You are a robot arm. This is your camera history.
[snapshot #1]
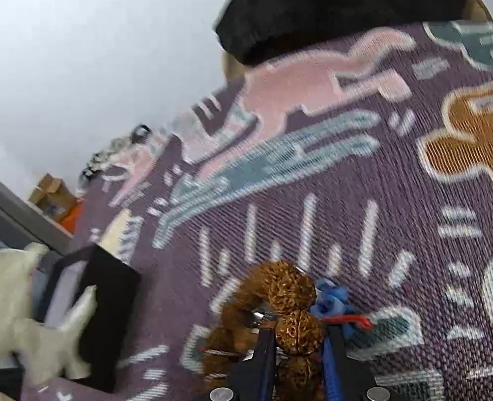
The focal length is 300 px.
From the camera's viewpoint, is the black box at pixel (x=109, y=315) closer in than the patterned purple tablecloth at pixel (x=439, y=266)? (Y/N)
N.
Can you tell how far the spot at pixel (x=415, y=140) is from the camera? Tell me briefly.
Estimated at 195 mm.
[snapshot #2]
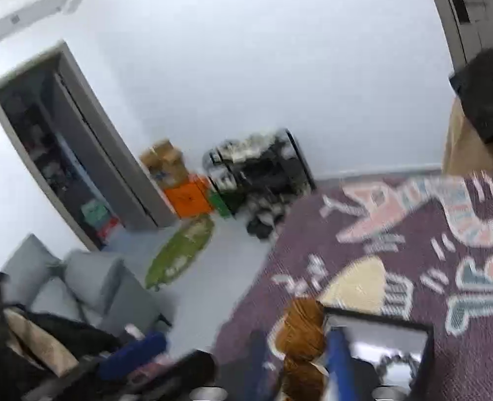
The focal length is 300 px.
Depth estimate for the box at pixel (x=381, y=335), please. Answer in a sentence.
That's 214 mm.
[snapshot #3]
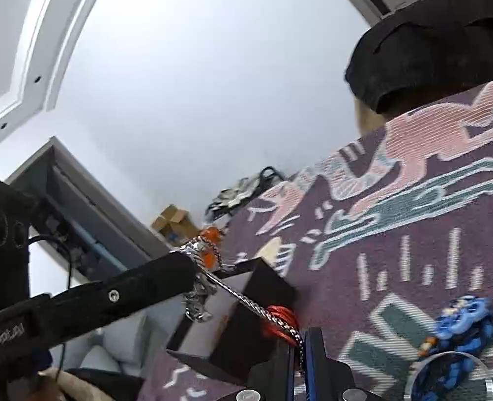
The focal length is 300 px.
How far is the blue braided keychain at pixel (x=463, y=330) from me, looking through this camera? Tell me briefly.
Estimated at 124 mm.
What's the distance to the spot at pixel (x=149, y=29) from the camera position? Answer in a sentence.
The spot at pixel (x=149, y=29) sits about 1731 mm away.
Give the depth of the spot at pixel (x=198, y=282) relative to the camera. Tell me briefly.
Somewhere near 134 mm.
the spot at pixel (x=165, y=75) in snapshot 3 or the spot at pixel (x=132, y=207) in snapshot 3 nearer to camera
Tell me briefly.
Should be the spot at pixel (x=165, y=75) in snapshot 3.
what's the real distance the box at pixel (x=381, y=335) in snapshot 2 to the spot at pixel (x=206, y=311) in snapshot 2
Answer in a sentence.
I'd say 1474 mm.
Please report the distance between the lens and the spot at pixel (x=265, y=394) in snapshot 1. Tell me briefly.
Roughly 73 mm from the viewpoint.
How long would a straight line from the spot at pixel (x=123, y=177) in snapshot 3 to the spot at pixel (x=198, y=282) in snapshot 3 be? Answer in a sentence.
That's roughly 2816 mm.
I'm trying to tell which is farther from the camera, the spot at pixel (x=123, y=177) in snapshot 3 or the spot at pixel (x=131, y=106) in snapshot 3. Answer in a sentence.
The spot at pixel (x=123, y=177) in snapshot 3 is the farther one.
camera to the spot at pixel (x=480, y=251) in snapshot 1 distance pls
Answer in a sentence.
That's 120 mm.
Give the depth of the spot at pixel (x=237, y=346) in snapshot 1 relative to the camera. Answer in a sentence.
The spot at pixel (x=237, y=346) in snapshot 1 sits about 125 mm away.
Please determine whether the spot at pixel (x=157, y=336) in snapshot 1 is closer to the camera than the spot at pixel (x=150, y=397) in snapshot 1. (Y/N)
N.
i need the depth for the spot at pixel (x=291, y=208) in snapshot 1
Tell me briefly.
Somewhere near 216 mm.
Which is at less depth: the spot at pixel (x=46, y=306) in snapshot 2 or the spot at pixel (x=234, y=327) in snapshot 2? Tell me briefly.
Looks like the spot at pixel (x=234, y=327) in snapshot 2.
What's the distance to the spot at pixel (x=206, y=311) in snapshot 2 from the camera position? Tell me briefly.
Roughly 1565 mm.
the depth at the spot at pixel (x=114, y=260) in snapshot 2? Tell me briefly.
Approximately 1381 mm.
